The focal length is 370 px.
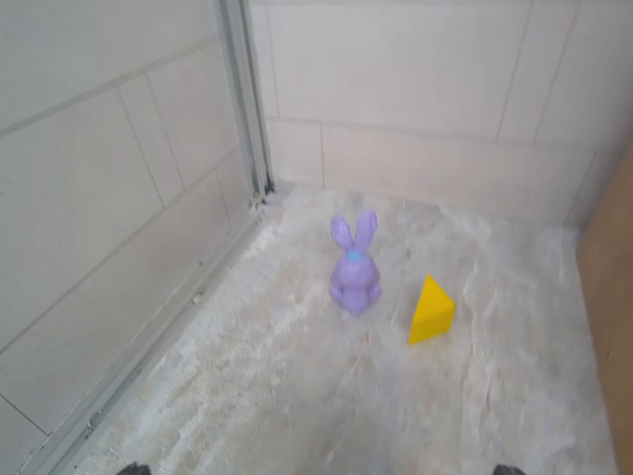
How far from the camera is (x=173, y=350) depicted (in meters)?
0.311

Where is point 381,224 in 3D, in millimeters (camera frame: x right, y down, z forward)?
(75, -13, 422)

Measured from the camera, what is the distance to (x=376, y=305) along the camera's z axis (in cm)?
32.8

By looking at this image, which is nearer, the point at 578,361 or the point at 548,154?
the point at 578,361

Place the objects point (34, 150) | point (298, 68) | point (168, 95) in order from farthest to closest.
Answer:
point (298, 68) → point (168, 95) → point (34, 150)

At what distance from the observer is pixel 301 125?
483 mm

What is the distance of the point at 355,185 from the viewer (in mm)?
498

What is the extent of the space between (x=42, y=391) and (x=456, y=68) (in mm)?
466

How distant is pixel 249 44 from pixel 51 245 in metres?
0.294

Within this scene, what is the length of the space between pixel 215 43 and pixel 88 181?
19.3cm

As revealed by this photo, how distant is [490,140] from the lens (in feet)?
1.333

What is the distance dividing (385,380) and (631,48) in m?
0.341

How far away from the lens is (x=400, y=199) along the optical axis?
458mm

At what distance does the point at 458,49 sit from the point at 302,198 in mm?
228

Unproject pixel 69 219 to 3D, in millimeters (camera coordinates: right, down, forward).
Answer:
(-196, -12, 296)

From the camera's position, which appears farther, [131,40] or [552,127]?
[552,127]

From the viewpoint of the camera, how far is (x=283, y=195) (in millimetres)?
493

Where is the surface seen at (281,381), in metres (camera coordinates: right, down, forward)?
(-0.027, 0.106, 0.279)

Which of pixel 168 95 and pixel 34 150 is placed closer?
pixel 34 150

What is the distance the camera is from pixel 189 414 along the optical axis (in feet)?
0.869

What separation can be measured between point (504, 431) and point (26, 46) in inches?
15.74

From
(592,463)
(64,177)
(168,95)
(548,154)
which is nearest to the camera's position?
(592,463)

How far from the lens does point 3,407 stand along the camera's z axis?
26.8 centimetres
